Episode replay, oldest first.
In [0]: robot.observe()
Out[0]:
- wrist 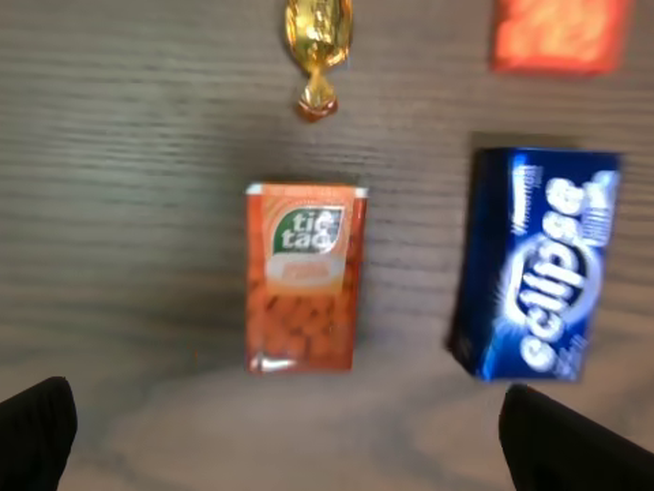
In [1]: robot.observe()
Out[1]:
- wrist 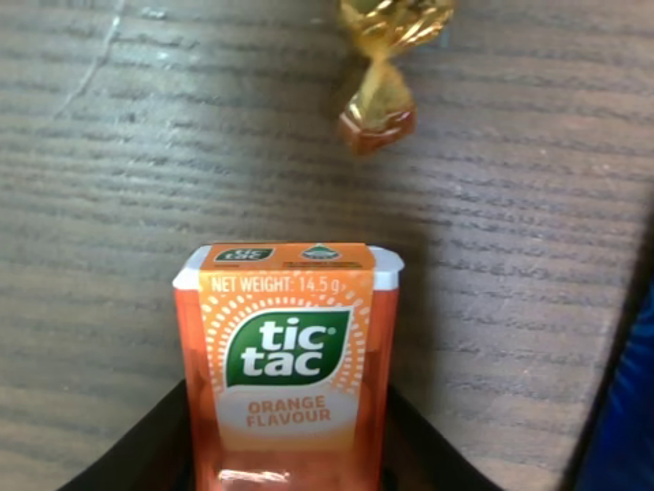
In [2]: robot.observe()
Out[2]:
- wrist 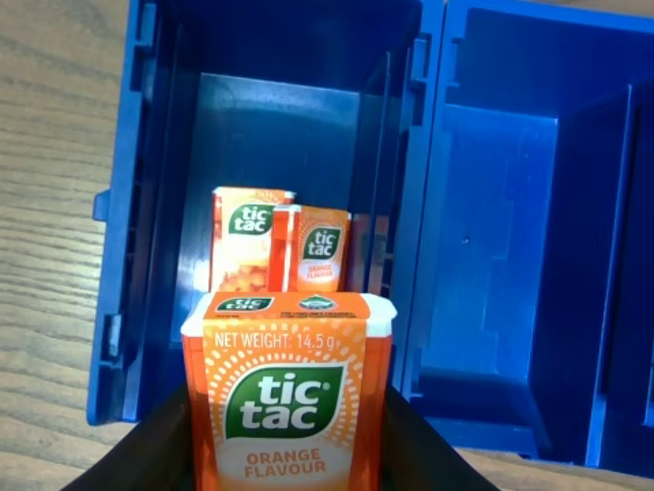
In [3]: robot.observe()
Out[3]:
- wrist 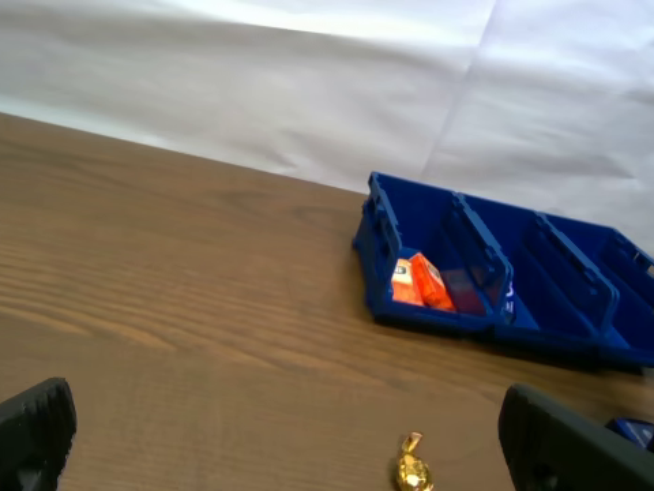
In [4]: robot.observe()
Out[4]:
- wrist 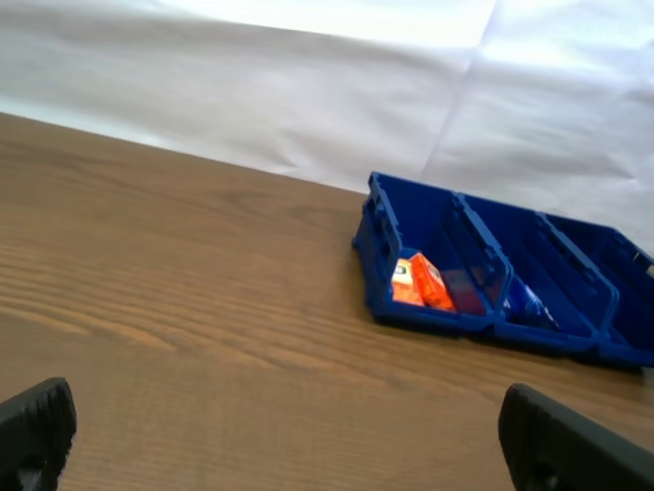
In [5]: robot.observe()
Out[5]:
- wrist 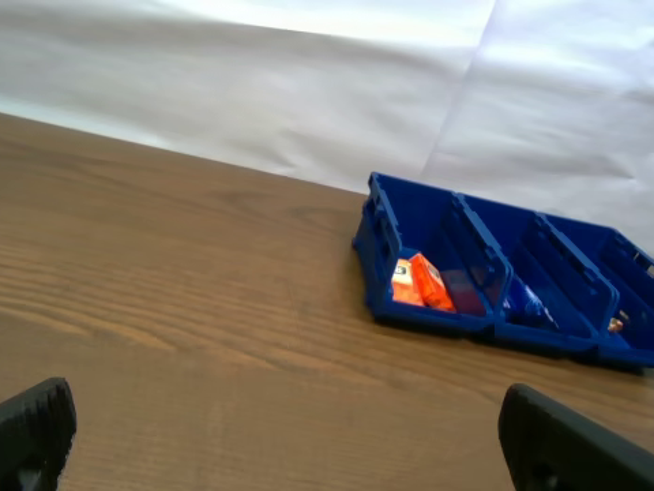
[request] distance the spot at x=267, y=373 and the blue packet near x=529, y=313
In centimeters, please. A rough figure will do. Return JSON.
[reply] {"estimate_cm": 24}
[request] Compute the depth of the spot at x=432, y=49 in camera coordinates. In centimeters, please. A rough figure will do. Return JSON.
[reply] {"estimate_cm": 54}
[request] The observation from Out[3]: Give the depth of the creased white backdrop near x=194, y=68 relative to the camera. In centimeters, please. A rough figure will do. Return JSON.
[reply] {"estimate_cm": 53}
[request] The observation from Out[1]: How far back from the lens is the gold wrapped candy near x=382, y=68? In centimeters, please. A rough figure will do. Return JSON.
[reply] {"estimate_cm": 7}
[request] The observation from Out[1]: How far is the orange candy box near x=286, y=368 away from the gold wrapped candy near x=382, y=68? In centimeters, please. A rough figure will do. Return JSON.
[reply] {"estimate_cm": 5}
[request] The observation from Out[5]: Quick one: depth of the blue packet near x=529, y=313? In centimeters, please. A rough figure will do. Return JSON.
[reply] {"estimate_cm": 41}
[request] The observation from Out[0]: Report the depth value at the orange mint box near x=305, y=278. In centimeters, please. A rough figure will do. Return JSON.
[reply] {"estimate_cm": 13}
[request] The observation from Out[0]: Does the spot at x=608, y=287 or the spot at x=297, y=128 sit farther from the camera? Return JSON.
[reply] {"estimate": "spot at x=608, y=287"}
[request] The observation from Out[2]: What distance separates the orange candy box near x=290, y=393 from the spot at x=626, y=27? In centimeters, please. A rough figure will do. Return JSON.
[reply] {"estimate_cm": 16}
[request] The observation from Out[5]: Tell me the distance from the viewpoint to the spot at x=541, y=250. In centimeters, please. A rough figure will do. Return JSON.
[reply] {"estimate_cm": 49}
